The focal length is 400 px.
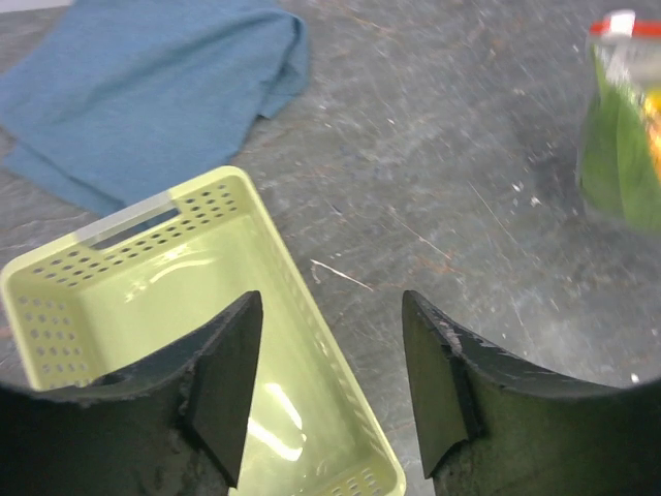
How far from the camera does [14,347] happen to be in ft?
1.213

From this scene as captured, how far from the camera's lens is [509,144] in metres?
0.462

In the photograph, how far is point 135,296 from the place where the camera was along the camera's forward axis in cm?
38.6

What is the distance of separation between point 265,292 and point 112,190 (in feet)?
0.610

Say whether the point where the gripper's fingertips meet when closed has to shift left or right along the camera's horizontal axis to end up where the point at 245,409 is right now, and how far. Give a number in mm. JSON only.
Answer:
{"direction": "left", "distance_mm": 25}

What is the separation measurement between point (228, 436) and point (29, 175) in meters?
0.432

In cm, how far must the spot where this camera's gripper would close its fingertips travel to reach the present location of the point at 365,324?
25.4

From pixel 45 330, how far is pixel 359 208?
30.1 cm

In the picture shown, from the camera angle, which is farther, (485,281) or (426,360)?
(485,281)

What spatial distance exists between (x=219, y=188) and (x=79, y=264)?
13.6cm

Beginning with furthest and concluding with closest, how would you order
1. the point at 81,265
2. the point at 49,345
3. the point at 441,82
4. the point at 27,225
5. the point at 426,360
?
the point at 441,82 > the point at 27,225 > the point at 81,265 > the point at 49,345 > the point at 426,360

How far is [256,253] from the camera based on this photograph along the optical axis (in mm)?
406

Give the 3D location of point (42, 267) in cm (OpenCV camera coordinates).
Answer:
(-23.7, 1.6, 32.1)

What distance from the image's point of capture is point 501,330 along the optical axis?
401 millimetres

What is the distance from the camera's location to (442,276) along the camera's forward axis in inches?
16.27

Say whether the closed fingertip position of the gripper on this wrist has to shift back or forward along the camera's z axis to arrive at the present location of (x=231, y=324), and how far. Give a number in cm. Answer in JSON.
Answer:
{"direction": "back", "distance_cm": 4.1}

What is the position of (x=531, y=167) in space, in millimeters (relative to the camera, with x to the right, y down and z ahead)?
(221, -90, 455)

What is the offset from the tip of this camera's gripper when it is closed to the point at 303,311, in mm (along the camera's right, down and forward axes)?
(-28, 39, 216)

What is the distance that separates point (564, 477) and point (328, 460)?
1.149 ft

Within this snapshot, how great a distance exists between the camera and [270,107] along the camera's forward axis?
0.442m

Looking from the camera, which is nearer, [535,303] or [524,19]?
[535,303]

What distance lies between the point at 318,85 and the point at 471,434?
455 mm

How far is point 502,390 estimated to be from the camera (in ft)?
0.202

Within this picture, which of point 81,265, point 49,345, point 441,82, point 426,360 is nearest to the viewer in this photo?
point 426,360

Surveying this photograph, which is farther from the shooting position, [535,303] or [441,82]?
[441,82]

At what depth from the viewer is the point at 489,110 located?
1.552 feet

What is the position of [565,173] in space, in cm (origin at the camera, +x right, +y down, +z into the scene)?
(26.1, -8.5, 45.6)
